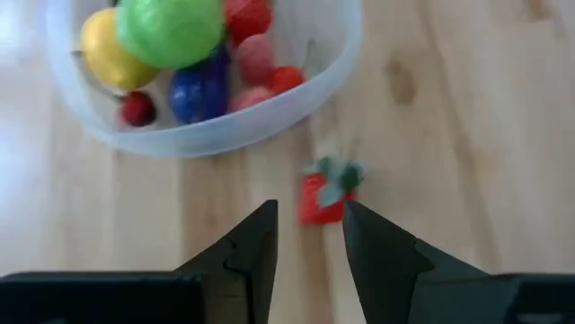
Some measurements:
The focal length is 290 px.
Q1. From the viewpoint of someone looking back toward the camera, is the toy strawberry seen at (334, 176) right of the yellow lemon seen at (119, 68)?
A1. no

Q2. If a robot mixed up left and right and fetched what it thought was the right one of the toy strawberry seen at (334, 176) and the yellow lemon seen at (119, 68) in this image, which would it bring, the yellow lemon seen at (119, 68) or the toy strawberry seen at (334, 176)?
A2. the yellow lemon

Q3. Which side of the photo, top or bottom, should a crop start from so that the yellow lemon seen at (119, 68) disappears before the red strawberry seen at (316, 214)?
A3. top

